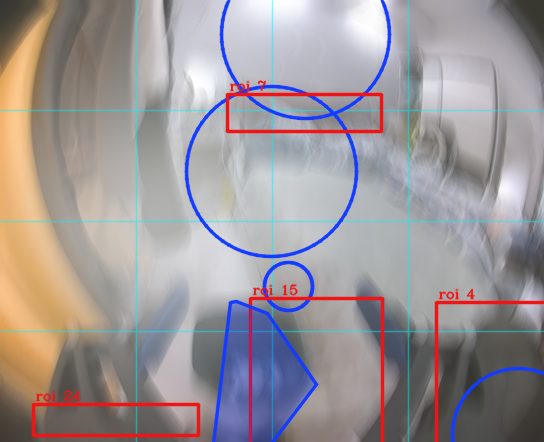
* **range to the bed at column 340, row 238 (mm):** 444
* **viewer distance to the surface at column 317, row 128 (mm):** 1830
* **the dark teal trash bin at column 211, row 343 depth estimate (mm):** 473
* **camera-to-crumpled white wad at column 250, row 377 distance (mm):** 475
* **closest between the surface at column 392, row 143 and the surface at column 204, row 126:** surface at column 204, row 126
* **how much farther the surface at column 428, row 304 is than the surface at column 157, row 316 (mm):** 173
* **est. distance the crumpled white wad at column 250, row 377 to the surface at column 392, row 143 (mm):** 2862
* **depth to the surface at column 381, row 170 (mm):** 986
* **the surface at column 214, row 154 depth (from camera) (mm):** 1814
